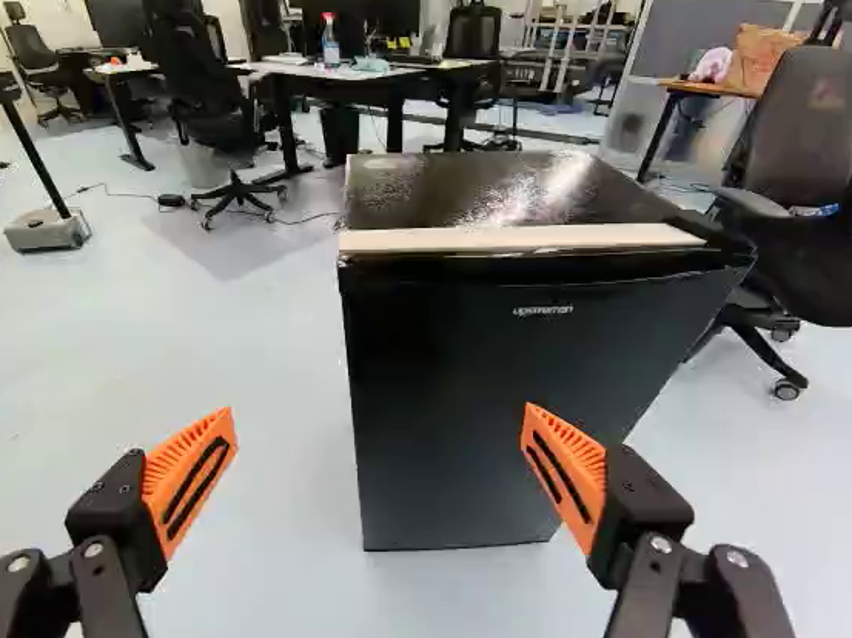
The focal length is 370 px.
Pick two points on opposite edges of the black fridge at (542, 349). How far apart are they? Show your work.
Physical span ≈ 45.7 cm
Edges: (347, 353), (691, 346)
Span in pixels = √((691 − 347)² + (353 − 346)²) = 344 px
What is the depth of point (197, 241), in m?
2.231
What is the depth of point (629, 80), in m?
2.780
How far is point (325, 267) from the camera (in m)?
1.974
